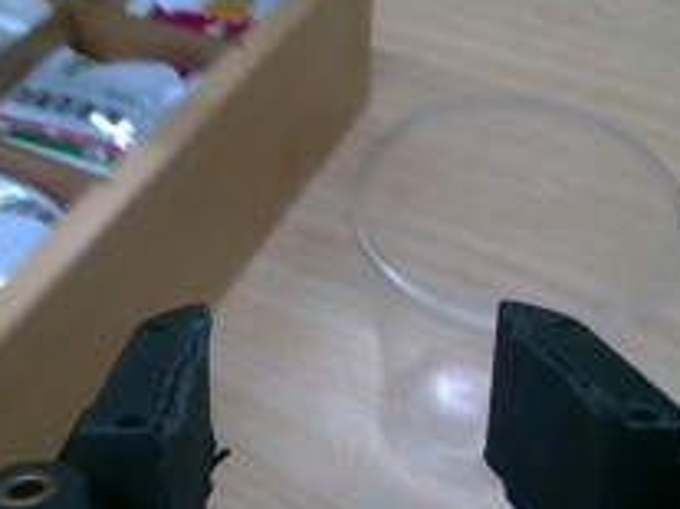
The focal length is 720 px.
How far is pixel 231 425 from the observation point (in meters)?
0.224

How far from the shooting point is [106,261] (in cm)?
18.6

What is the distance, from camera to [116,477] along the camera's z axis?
6.5cm

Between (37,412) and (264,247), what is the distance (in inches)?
4.58

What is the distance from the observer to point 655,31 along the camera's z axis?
1.197ft

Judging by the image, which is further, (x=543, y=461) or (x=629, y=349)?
(x=629, y=349)

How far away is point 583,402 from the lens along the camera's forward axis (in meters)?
0.076

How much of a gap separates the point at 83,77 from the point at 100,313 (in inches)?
3.37

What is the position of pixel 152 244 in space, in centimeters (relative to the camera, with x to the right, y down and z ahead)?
(-5.4, -0.3, 20.3)

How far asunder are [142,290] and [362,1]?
0.149 m

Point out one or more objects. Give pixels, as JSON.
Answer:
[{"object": "clear plastic cup", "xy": [517, 254]}]

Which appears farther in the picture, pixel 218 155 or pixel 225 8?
pixel 225 8

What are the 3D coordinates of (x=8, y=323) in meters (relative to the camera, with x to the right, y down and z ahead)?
(-0.077, 0.016, 0.159)

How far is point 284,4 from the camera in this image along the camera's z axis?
246 mm

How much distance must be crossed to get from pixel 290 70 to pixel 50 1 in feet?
0.289

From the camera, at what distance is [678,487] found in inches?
2.84

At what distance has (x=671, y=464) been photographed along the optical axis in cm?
7.1

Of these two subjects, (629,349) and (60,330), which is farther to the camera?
(629,349)
